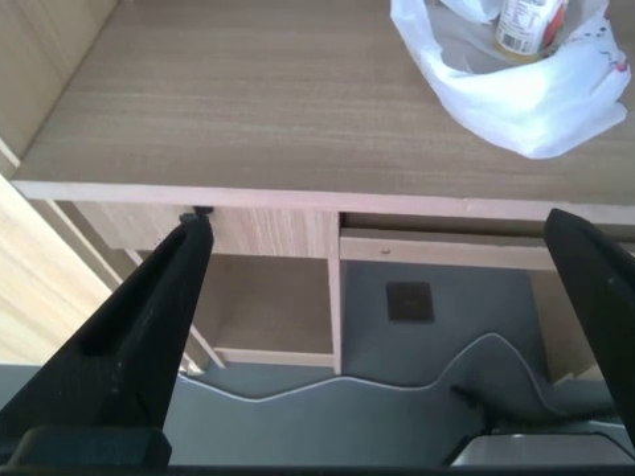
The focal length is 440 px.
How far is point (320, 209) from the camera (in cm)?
42.1
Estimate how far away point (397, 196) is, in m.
0.400
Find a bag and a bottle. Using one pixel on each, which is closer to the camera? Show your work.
Bag: at (537, 106), depth ≈ 36.9 cm
Bottle: at (531, 20), depth ≈ 46.3 cm
Comparison: 36.9 < 46.3
Answer: bag
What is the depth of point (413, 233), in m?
0.493
